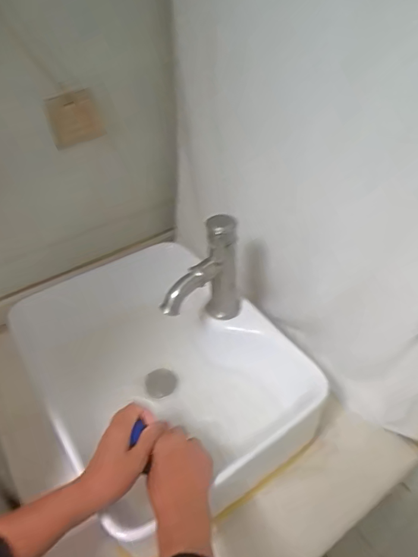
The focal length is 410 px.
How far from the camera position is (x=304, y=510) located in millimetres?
604

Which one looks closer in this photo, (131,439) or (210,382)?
(131,439)

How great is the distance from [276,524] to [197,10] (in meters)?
0.72

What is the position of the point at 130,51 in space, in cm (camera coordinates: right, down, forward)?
(-15.8, -45.6, 83.1)

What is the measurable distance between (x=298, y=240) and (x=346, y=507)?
439mm

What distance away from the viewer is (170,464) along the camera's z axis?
19.95 inches

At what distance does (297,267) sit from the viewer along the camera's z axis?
2.557 ft

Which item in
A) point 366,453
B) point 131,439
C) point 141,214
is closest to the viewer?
point 131,439

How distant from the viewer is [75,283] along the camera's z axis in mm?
790

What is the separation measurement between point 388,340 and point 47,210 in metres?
0.65

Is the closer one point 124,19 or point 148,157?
point 124,19

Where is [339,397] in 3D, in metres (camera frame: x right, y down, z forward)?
(0.239, 0.218, 0.761)

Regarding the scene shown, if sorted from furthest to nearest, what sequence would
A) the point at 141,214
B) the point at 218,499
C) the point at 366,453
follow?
1. the point at 141,214
2. the point at 366,453
3. the point at 218,499

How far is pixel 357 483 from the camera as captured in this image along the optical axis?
0.63 metres

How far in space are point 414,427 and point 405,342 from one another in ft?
0.47

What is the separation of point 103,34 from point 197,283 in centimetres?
48.5

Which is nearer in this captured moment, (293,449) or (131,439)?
(131,439)

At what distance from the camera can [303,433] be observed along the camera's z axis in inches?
26.22

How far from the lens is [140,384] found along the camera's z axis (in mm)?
742

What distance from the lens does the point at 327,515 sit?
60.2cm

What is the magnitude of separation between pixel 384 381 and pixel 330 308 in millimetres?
144

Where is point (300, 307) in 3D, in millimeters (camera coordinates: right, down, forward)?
(170, 54, 772)

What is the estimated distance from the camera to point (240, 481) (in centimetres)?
62.8
